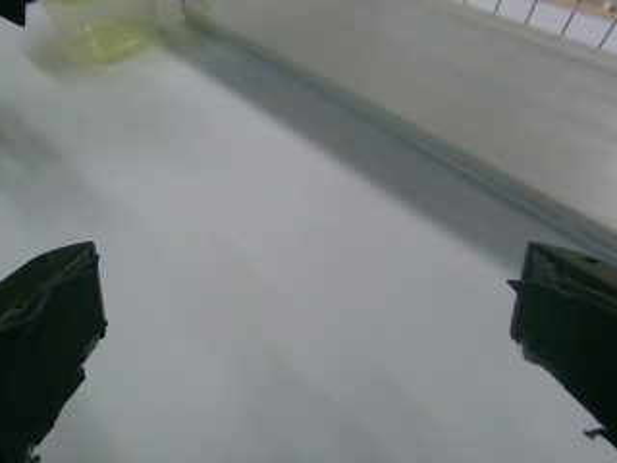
Q1. I'd like the distance from the camera to the point at <403, 348>. Roughly is fine.
A1. 188 mm.

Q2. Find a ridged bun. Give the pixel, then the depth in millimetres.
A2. I can't spot any ridged bun.

Q3. Report the depth value at the point at <571, 292>. Roughly is fine.
A3. 77 mm.

Q4. Any bowl in view?
A4. Yes.

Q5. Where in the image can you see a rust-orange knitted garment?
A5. I don't see any rust-orange knitted garment in this image.

